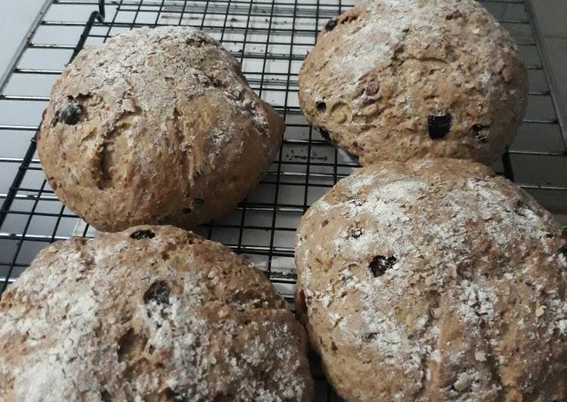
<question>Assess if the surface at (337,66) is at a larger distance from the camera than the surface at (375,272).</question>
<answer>Yes</answer>
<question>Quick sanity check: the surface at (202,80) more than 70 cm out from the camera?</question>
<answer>No</answer>
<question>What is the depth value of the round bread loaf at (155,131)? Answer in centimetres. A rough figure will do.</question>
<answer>40 cm</answer>
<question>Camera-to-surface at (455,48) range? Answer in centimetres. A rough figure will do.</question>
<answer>42 cm</answer>
